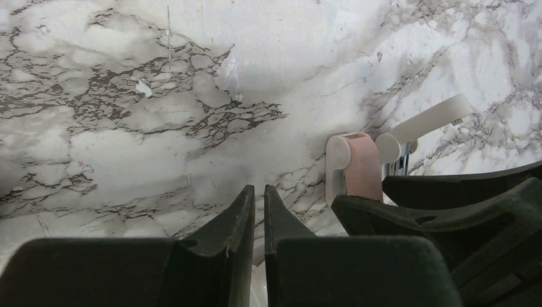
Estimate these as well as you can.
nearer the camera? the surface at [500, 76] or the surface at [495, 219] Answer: surface at [495, 219]
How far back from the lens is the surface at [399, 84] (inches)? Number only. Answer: 9.9
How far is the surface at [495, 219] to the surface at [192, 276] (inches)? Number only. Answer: 4.2
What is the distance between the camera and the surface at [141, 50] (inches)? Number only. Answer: 5.6
